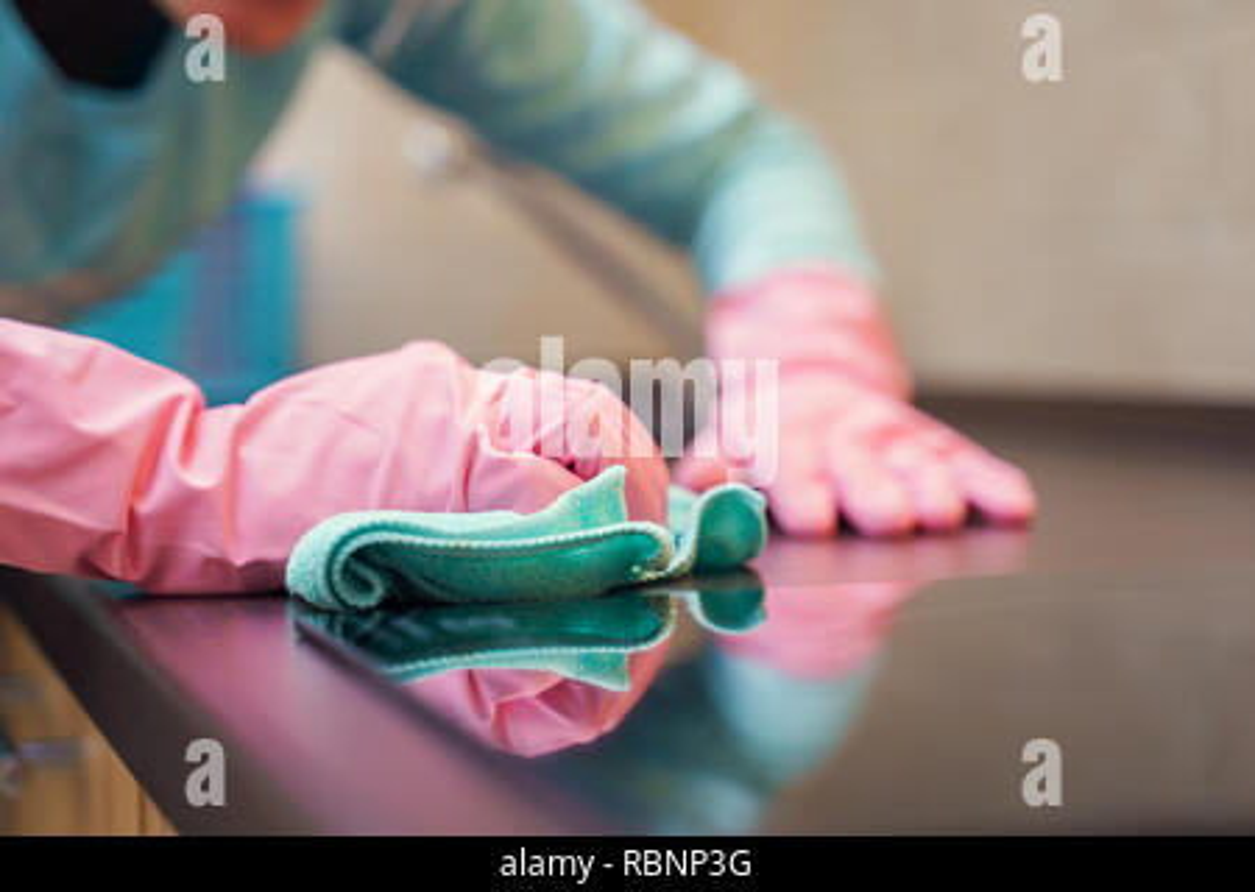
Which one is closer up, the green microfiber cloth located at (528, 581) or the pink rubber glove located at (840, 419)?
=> The green microfiber cloth.
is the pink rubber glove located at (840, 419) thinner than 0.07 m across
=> No.
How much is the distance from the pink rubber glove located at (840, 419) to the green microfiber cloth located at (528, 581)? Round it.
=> 13 in.
